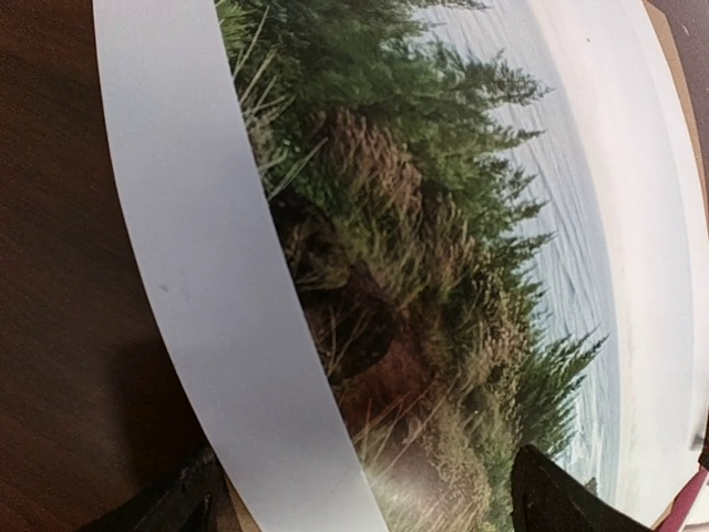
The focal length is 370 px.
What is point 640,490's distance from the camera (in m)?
0.173

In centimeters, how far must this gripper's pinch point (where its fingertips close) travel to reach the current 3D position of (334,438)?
1.4

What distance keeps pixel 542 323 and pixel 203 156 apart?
0.401 ft

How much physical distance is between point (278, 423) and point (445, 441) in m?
0.056

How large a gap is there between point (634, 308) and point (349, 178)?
148 mm

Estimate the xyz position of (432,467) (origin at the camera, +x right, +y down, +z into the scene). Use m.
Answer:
(0.023, 0.064, 0.113)

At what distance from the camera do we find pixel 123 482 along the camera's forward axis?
0.085 meters

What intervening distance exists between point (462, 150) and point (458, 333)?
5.7 cm

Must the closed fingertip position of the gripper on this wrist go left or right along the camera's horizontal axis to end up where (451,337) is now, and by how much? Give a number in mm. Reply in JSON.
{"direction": "right", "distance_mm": 26}

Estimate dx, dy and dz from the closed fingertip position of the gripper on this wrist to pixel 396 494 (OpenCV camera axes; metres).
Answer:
(0.010, 0.019, 0.016)

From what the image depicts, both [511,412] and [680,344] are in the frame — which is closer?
[511,412]

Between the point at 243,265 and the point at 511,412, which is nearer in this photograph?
the point at 243,265

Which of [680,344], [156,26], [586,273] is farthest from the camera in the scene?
[680,344]

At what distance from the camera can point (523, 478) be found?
0.084m

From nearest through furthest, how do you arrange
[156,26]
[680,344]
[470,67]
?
[156,26] → [470,67] → [680,344]

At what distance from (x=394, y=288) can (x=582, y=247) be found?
8.3 centimetres

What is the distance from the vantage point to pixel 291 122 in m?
0.092

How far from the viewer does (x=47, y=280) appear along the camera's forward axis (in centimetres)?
7.7

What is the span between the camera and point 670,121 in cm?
15.5

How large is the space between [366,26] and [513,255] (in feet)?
0.286

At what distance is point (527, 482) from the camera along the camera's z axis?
8.1cm

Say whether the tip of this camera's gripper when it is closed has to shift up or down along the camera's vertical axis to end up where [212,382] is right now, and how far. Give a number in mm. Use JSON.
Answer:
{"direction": "up", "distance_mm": 25}

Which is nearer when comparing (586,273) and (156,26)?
(156,26)

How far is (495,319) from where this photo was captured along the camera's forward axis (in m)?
0.117

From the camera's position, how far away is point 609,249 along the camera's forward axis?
13.6 cm

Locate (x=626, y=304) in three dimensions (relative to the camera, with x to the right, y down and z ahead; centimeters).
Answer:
(12.2, 1.3, 14.4)

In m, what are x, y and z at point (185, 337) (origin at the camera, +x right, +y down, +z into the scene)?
(-0.046, 0.015, 0.087)
